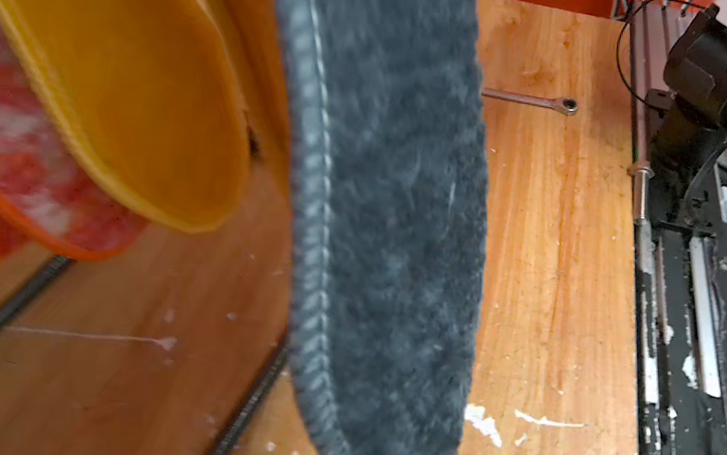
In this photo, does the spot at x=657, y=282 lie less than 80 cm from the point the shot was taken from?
Yep
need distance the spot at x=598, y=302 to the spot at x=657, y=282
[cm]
That's roughly 6.4 cm.
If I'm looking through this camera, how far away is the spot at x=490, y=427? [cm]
Approximately 34.6 cm.
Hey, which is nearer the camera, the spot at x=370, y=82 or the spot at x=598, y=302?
The spot at x=370, y=82 sits closer.
